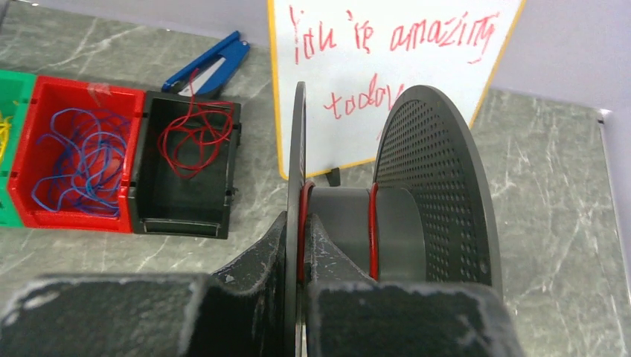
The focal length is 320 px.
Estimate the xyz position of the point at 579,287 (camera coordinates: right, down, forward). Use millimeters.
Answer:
(494, 200, 593)

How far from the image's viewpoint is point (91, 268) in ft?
1.382

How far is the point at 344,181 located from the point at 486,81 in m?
0.271

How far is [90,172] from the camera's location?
43.4 cm

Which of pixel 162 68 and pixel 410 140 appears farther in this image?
pixel 162 68

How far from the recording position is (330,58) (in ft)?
1.228

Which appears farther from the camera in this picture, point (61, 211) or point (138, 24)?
point (138, 24)

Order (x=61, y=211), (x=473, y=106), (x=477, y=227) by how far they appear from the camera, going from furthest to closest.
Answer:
(x=473, y=106)
(x=61, y=211)
(x=477, y=227)

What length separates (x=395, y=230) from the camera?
158mm

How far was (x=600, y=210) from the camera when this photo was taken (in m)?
0.644

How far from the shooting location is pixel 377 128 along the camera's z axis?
481 mm

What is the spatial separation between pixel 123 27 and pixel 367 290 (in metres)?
0.613

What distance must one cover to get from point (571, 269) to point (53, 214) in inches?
32.89

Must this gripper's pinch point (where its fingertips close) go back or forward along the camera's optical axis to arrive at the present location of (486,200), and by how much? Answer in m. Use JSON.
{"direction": "back", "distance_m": 0.042}

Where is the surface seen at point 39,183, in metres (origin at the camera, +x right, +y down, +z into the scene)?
(-0.336, 0.003, 0.387)

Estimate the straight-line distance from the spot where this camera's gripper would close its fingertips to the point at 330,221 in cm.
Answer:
1.9

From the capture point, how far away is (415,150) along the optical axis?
16.6 centimetres

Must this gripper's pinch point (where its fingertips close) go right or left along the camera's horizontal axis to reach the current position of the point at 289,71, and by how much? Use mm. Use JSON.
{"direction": "left", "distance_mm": 23}

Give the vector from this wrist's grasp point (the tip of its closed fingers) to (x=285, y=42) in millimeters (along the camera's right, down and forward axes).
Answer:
(-25, -165, 192)

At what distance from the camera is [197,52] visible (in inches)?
20.44

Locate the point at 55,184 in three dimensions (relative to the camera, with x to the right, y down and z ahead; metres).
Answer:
(-0.337, 0.006, 0.413)

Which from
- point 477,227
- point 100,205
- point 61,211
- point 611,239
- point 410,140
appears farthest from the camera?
point 611,239

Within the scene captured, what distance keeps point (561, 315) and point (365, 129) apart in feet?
1.627

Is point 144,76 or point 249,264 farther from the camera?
point 144,76

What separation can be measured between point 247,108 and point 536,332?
2.046 feet

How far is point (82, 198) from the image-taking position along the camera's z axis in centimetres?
41.9

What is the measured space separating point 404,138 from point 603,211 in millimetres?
715
